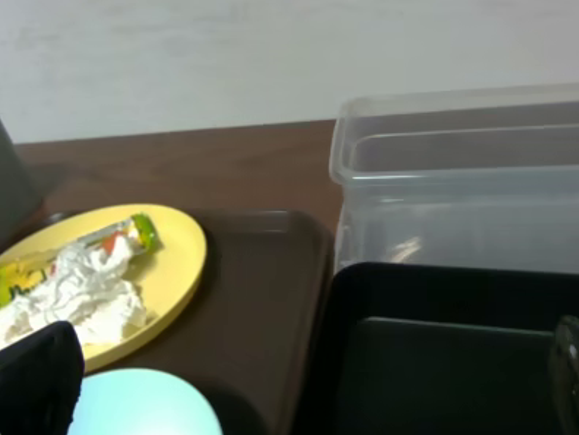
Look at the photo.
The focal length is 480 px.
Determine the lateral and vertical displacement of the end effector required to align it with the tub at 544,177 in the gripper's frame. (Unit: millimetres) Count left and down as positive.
[-181, 72]

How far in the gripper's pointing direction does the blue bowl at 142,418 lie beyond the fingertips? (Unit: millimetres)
104

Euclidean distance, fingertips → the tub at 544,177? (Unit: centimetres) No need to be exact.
33

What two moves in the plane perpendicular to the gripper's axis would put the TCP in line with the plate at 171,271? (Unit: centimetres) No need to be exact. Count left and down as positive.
[11, 15]

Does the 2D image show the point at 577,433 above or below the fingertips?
Below

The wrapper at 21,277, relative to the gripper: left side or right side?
left

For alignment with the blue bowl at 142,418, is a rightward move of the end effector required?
No

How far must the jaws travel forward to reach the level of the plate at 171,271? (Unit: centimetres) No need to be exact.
24

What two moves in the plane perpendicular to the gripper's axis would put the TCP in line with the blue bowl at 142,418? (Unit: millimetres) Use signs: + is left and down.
[87, 143]

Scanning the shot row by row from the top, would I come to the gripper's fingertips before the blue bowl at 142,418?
Yes

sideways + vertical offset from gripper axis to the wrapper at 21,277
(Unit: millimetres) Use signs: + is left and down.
[221, 143]

